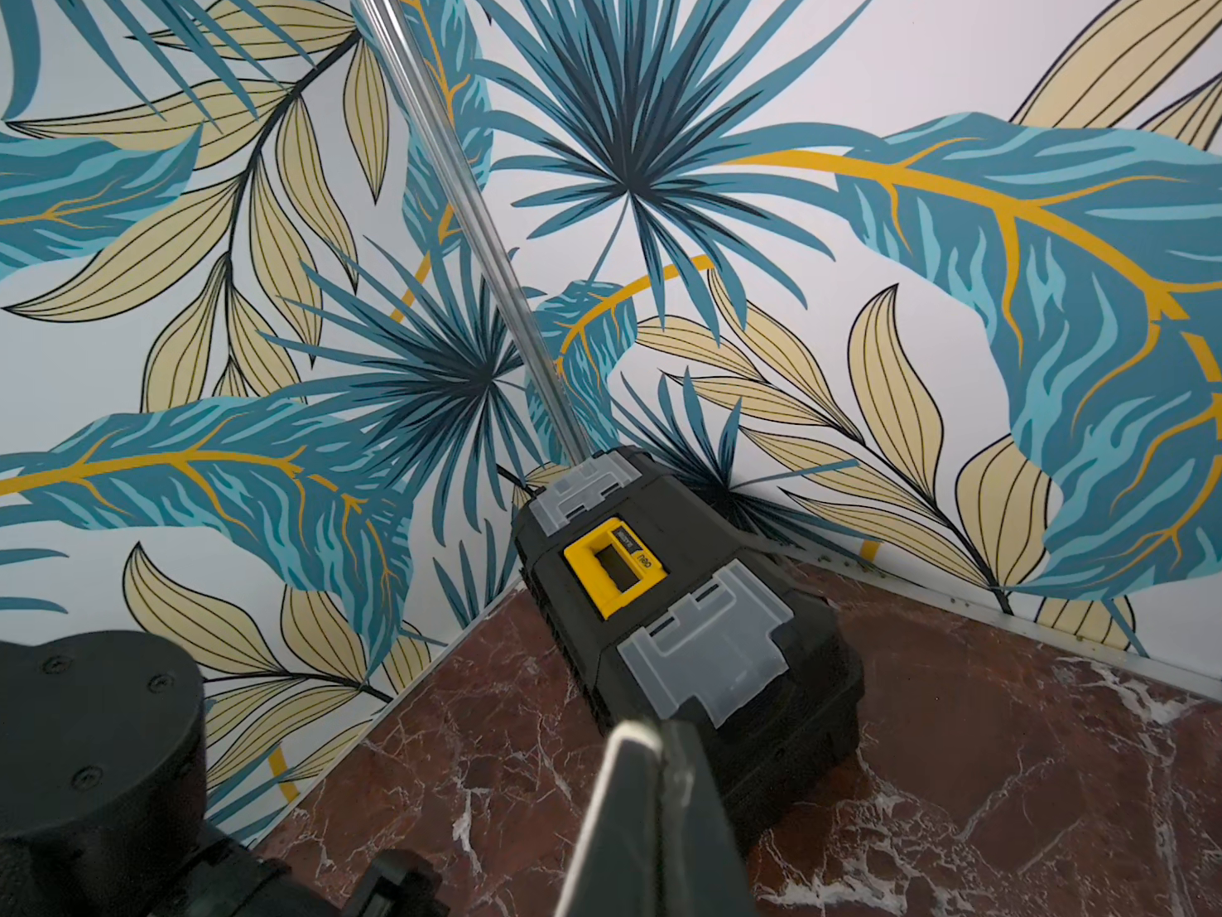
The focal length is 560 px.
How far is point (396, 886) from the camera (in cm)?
19.2
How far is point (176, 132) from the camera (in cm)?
57.5
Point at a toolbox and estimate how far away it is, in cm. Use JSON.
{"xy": [689, 629], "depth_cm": 46.6}
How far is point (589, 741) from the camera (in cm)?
62.4
